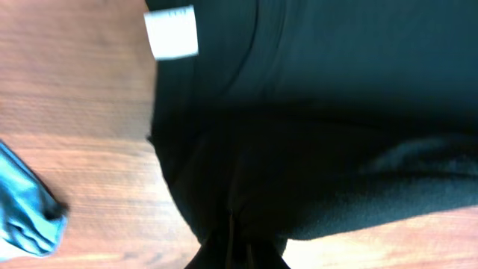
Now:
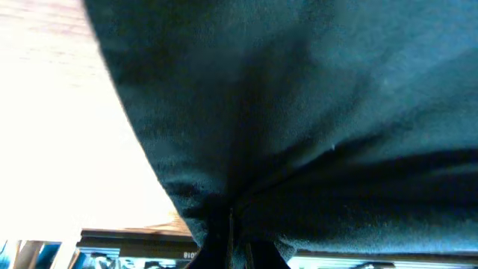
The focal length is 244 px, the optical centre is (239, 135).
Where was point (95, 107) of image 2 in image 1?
[147, 240]
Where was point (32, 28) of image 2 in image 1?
[134, 213]
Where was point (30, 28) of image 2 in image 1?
[133, 213]
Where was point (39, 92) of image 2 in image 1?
[125, 235]
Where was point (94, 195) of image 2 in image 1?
out of view
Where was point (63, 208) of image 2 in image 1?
out of view
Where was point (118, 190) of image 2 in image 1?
out of view
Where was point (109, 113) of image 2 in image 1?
[152, 241]
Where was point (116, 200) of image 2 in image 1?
out of view
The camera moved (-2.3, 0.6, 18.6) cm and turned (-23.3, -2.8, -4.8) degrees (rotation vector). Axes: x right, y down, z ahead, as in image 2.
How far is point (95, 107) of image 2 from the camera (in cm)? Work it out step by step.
Match in image 1: (147, 240)
Lens distortion: small
With the camera's turn undone = (147, 240) rotated by (23.3, 2.8, 4.8) degrees = (163, 128)
Disparity in x = 163 - 95 = 68 px
Pixels from centre = 163 - 239 = -76 px
Depth = (focal length · move right - pixels from centre · move ahead) / disparity = (244 · (-2.3) - (-76) · 18.6) / 68 = (-561.2 - (-1413.6)) / 68 = 852.4 / 68 = 12.5 cm
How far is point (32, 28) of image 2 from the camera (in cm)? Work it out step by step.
Match in image 1: (134, 213)
Lens distortion: small
With the camera's turn undone = (134, 213) rotated by (23.3, 2.8, 4.8) degrees = (150, 103)
Disparity in x = 150 - 32 = 118 px
Pixels from centre = 150 - 239 = -89 px
Depth = (focal length · move right - pixels from centre · move ahead) / disparity = (244 · (-2.3) - (-89) · 18.6) / 118 = (-561.2 - (-1655.4)) / 118 = 1094.2 / 118 = 9.3 cm
